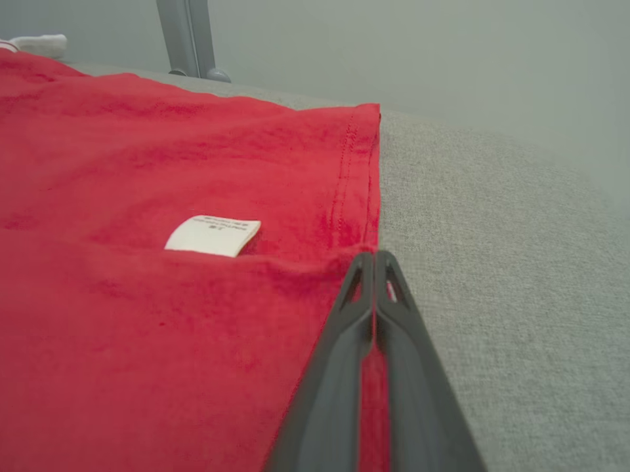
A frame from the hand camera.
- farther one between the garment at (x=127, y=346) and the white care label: The white care label
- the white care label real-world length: 0.031 meters
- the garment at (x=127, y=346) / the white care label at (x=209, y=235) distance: 0.049 meters
